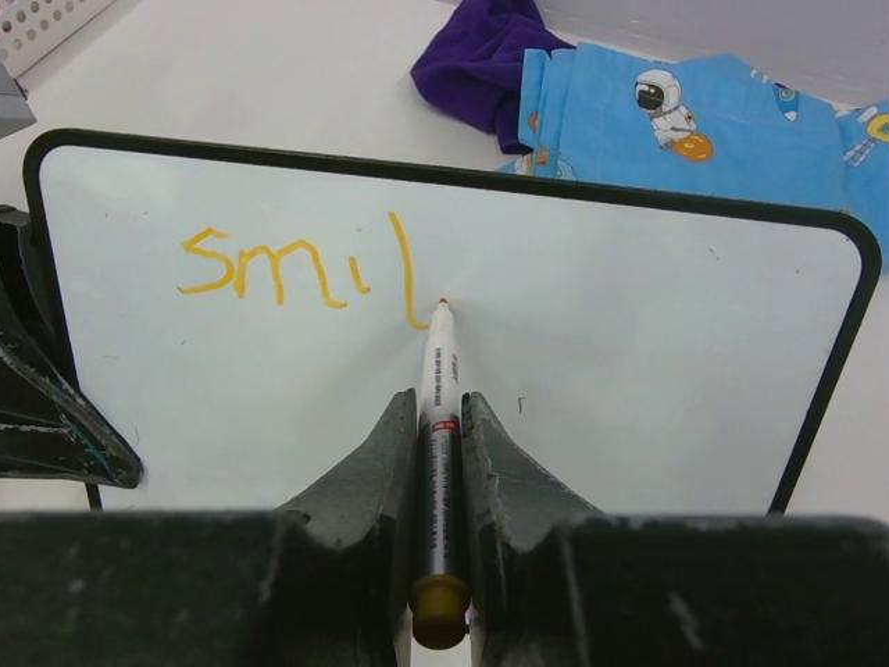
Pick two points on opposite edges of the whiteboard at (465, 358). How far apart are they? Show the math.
True span ~ 29.6 cm
Endpoints: (64, 317), (828, 395)
Apparent span = sqrt((828 - 64)**2 + (395 - 317)**2) = 768 px
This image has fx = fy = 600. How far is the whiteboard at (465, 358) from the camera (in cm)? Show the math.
Distance = focal length * true span / apparent span = 600 * 29.6 / 768 = 23.1 cm
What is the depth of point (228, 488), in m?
0.269
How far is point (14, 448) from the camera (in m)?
0.250
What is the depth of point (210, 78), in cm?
50.8
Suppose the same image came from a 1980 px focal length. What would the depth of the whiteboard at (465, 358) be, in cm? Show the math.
Distance = focal length * true span / apparent span = 1980 * 29.6 / 768 = 76.3 cm
